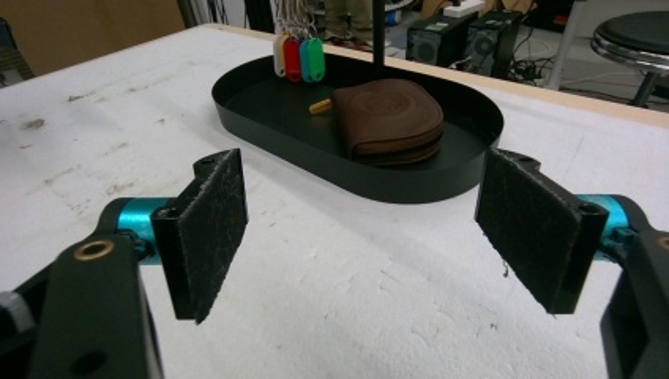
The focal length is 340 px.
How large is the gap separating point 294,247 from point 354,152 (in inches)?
3.54

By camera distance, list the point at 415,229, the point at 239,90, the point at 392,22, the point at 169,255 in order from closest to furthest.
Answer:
the point at 169,255
the point at 415,229
the point at 239,90
the point at 392,22

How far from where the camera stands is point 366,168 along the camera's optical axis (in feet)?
0.771

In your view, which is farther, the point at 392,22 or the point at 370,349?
the point at 392,22

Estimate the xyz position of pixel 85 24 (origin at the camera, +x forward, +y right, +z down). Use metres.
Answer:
(1.519, -1.107, -0.734)

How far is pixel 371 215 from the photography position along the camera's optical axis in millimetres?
239

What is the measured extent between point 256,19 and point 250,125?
1.284 m

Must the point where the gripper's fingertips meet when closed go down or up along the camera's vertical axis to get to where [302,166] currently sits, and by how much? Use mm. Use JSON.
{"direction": "up", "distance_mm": 25}

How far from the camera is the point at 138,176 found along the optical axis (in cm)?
29.8

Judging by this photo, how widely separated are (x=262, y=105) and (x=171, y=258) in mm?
327

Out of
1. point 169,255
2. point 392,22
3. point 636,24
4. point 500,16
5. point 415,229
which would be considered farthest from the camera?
point 392,22

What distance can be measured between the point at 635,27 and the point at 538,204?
1035 mm

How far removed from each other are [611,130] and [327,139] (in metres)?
0.247

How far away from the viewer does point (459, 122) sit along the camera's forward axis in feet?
1.045

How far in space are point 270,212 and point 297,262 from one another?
52mm

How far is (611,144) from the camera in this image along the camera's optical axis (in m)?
0.278

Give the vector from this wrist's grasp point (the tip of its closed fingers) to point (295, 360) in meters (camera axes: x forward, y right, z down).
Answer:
(0.055, -0.028, 0.078)

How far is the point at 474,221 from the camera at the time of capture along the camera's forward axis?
227mm

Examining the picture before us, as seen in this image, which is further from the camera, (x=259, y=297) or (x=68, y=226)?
(x=68, y=226)

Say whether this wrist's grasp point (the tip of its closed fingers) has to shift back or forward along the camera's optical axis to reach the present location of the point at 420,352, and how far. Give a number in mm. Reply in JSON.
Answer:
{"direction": "forward", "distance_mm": 53}

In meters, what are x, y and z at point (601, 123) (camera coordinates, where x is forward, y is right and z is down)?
(0.301, 0.237, -0.058)

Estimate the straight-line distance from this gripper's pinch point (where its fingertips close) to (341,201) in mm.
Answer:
140

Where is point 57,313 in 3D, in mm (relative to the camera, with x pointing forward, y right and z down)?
(51, -42, 19)

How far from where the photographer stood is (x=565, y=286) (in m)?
0.077

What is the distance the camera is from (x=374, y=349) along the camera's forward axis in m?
0.169

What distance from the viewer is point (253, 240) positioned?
0.754 feet

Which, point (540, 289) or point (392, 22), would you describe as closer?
point (540, 289)
